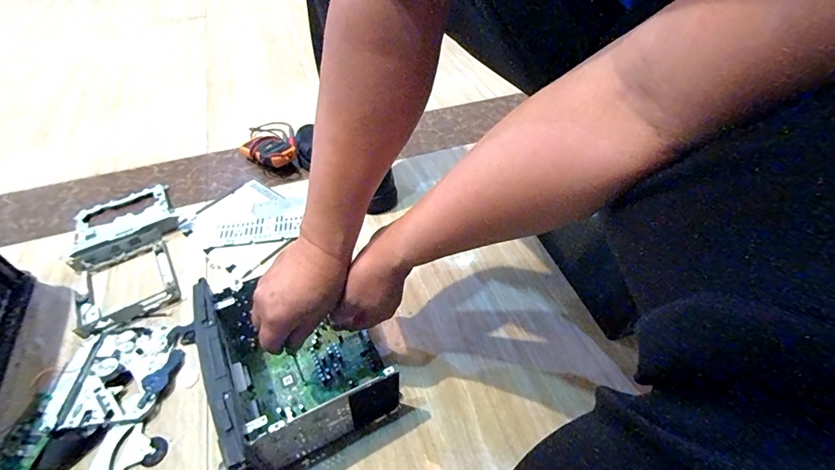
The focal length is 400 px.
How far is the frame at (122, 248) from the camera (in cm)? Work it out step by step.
Edge pixels: (165, 186), (81, 337)
True size ≈ 27.3 cm
Size in the image = sqrt((165 - 81)^2 + (337 - 186)^2) = 173 px
Distance = focal length * true size / size in the image = 400 * 27.3 / 173 = 63.1 cm
